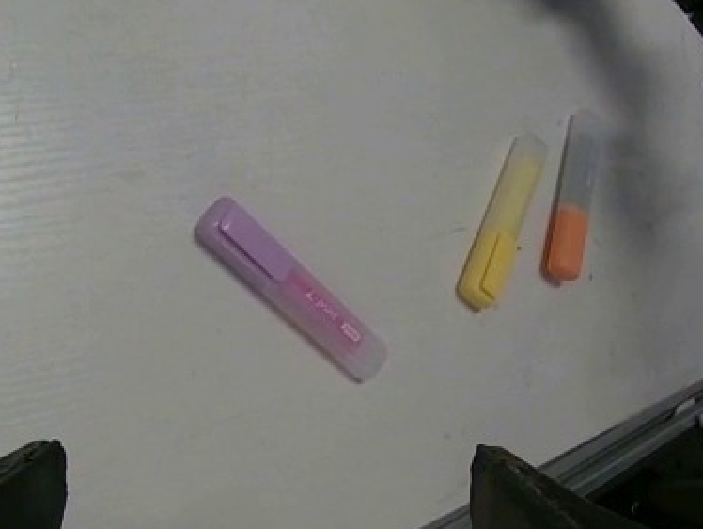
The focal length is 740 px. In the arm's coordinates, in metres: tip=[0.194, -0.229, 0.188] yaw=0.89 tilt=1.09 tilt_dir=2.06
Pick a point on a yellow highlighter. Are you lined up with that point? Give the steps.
Yellow highlighter: pixel (485, 272)
Going straight down, the gripper lands at: (18, 445)
Error right in the picture ≈ 0.249 m
Error up in the picture ≈ 0.095 m
Picture right, in the arm's axes = (cos(yaw), sin(yaw)) = (cos(0.89), sin(0.89)) = (0.629, 0.777)
Picture up, in the arm's axes = (-sin(yaw), cos(yaw)) = (-0.777, 0.629)
Move = error right × picture right + error up × picture up = 0.249 × (0.629, 0.777) + 0.095 × (-0.777, 0.629) = (0.083, 0.253) m
New position = tip + move = (0.194, -0.229) + (0.083, 0.253) = (0.277, 0.024) m
Distance to move = √(0.083² + 0.253²) = 0.266 m
Lined up (within 0.02 m)? 0.266 ≥ 0.02, so no
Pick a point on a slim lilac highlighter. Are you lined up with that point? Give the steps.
Slim lilac highlighter: pixel (232, 234)
Going straight down, the gripper lands at: (18, 445)
Error right in the picture ≈ 0.084 m
Error up in the picture ≈ 0.093 m
Picture right, in the arm's axes = (cos(yaw), sin(yaw)) = (cos(0.89), sin(0.89)) = (0.629, 0.777)
Picture up, in the arm's axes = (-sin(yaw), cos(yaw)) = (-0.777, 0.629)
Move = error right × picture right + error up × picture up = 0.084 × (0.629, 0.777) + 0.093 × (-0.777, 0.629) = (-0.019, 0.124) m
New position = tip + move = (0.194, -0.229) + (-0.019, 0.124) = (0.175, -0.105) m
Distance to move = √((-0.019)² + 0.124²) = 0.125 m
Lined up (within 0.02 m)? 0.125 ≥ 0.02, so no
